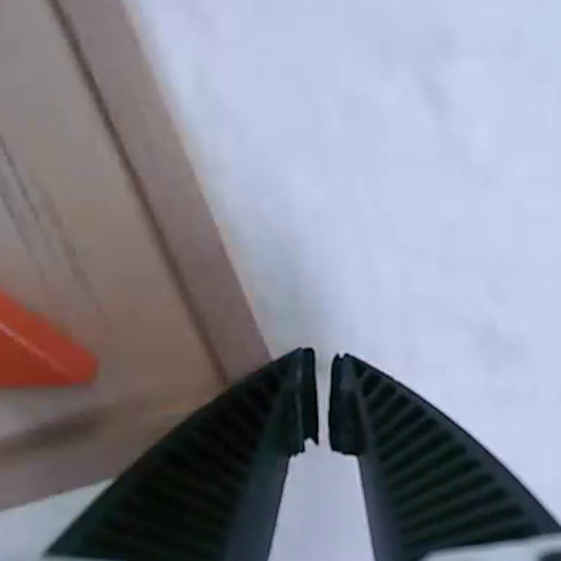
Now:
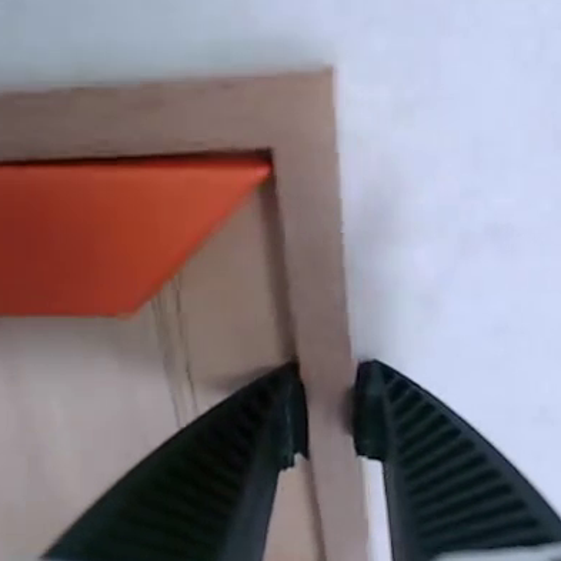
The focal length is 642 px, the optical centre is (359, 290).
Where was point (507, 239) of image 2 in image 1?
out of view
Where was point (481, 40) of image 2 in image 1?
out of view
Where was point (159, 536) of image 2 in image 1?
on the gripper
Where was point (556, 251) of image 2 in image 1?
out of view
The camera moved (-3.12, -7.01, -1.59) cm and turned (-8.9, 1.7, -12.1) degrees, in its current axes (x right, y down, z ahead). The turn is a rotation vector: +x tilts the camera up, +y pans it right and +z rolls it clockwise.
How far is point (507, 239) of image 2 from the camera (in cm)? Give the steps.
Same point in image 1: out of view, so can't triangulate
Estimated depth ≈ 11.0 cm
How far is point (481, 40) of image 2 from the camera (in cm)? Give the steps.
Same point in image 1: out of view, so can't triangulate
Estimated depth ≈ 9.5 cm
